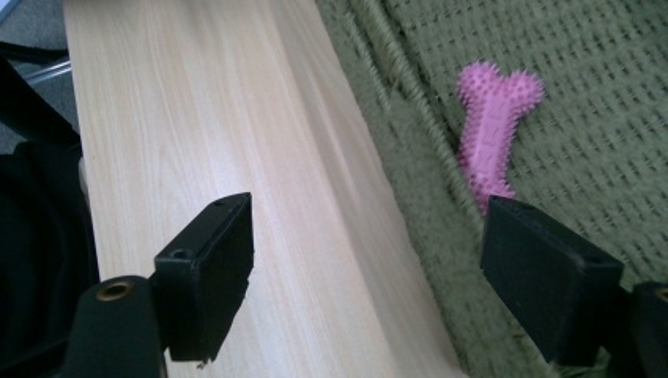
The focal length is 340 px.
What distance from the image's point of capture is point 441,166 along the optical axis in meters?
0.139

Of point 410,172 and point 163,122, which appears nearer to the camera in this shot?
point 410,172

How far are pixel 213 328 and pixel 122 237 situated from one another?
9.65 inches

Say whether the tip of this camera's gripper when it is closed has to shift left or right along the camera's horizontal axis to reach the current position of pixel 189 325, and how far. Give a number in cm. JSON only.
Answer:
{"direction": "left", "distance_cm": 3.8}

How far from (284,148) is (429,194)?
0.478 ft

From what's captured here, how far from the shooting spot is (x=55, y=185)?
377 millimetres

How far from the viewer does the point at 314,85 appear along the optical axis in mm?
293

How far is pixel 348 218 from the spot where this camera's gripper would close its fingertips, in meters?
0.145

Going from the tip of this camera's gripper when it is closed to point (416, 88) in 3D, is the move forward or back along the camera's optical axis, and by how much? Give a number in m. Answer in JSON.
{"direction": "forward", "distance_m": 0.032}

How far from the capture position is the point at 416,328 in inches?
9.02

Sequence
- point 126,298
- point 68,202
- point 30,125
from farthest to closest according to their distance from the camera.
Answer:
point 30,125
point 68,202
point 126,298

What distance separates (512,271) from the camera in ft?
0.278

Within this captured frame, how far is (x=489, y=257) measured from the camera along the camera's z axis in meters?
0.095

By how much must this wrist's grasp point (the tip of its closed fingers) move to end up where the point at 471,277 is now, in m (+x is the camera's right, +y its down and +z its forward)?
(0.050, 0.032, 0.034)

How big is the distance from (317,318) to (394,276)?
0.061 meters

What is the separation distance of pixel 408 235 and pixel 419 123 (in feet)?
0.385

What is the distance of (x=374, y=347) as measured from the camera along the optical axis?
0.750ft

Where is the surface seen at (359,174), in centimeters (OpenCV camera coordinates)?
(2.1, -1.1, 26.6)

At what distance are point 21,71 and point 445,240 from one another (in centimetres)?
166.8

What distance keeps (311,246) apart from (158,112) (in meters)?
0.185

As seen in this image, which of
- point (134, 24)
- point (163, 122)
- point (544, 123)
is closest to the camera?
point (544, 123)

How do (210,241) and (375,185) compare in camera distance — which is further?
(375,185)

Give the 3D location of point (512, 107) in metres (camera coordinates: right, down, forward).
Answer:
(0.123, -0.055, 0.233)

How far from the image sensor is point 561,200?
0.780ft

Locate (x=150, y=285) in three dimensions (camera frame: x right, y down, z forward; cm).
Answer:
(-3.5, 1.9, 6.6)

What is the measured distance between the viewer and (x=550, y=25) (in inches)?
11.00

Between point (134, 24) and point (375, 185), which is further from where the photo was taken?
point (134, 24)
